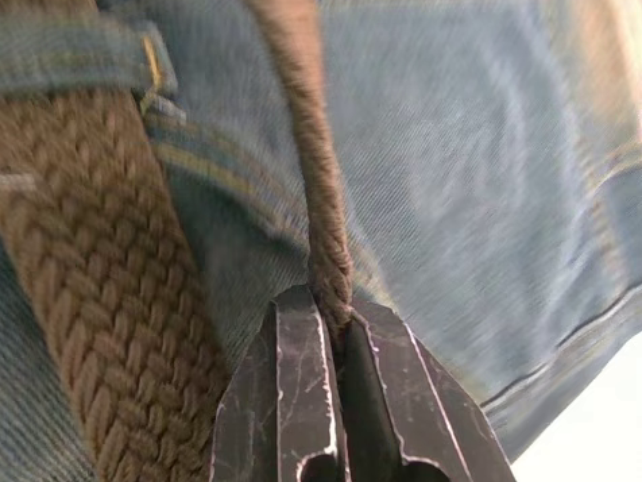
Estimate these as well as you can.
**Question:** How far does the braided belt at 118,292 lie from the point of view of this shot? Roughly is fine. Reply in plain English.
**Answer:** The braided belt at 118,292 lies at roughly 9 centimeters from the camera.

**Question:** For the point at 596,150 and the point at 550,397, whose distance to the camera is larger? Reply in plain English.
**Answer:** Of the pair the point at 596,150 and the point at 550,397, the one farther out is the point at 596,150.

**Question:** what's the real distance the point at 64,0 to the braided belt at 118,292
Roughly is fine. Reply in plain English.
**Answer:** The distance separating the point at 64,0 and the braided belt at 118,292 is roughly 6 centimeters.

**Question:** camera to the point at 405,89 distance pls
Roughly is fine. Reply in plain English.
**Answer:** The scene depth at the point at 405,89 is 16 centimeters.

